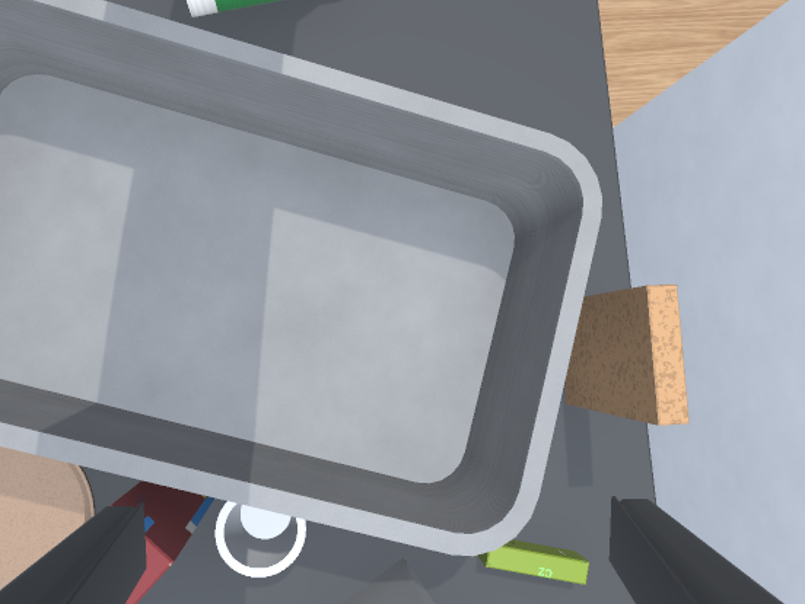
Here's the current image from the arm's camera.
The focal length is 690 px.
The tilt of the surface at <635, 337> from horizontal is 90°.
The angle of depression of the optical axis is 82°.
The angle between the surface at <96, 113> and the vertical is 90°.
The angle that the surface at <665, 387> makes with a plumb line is 89°.
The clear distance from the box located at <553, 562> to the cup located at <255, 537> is 0.102 metres.
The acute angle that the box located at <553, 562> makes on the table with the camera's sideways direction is 12°.
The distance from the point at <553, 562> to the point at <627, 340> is 0.141 metres.
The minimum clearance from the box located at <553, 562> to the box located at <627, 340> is 0.083 metres.
